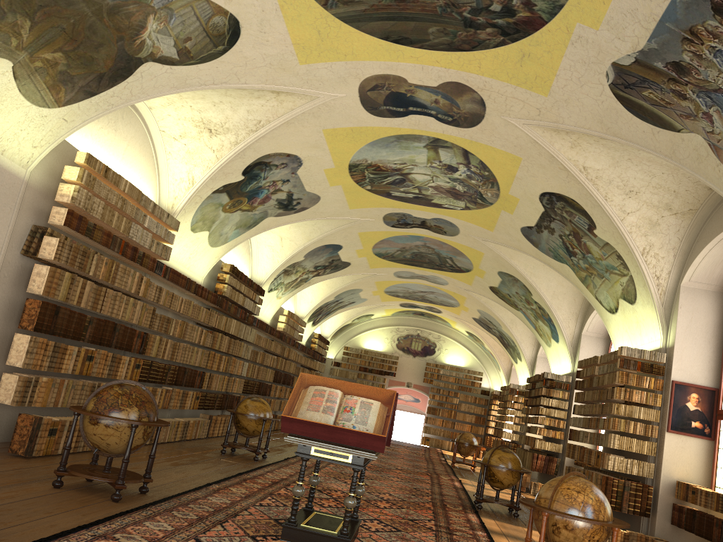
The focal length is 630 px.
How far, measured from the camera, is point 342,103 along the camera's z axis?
1227 centimetres

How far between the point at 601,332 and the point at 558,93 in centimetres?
1190

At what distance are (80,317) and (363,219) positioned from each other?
10530mm

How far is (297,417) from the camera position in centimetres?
730

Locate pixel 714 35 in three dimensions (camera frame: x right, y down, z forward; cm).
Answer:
(405, -284, 718)

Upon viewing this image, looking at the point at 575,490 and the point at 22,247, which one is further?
the point at 22,247

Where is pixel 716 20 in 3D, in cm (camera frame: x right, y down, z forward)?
(396, -294, 699)

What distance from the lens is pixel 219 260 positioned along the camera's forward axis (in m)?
18.5

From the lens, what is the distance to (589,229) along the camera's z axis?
13707mm

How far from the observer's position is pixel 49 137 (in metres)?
9.57

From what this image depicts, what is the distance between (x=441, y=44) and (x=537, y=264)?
35.0 feet

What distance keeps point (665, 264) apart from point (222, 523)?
986 cm

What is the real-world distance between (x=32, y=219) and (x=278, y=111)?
499cm

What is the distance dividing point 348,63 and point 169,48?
9.86 ft

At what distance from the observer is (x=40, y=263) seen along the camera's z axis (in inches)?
408

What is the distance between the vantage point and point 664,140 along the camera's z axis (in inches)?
368

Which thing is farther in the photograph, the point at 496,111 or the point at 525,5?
the point at 496,111

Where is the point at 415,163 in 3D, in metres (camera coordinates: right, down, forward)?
(1.29, -2.87, 14.92)

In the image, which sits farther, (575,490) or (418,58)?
(418,58)

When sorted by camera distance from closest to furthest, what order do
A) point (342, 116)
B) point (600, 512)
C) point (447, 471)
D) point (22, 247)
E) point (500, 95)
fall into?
1. point (600, 512)
2. point (22, 247)
3. point (500, 95)
4. point (342, 116)
5. point (447, 471)

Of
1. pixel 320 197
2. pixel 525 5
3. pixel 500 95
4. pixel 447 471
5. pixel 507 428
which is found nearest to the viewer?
pixel 525 5

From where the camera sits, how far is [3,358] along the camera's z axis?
9.87m

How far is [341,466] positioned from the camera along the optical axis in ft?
53.4
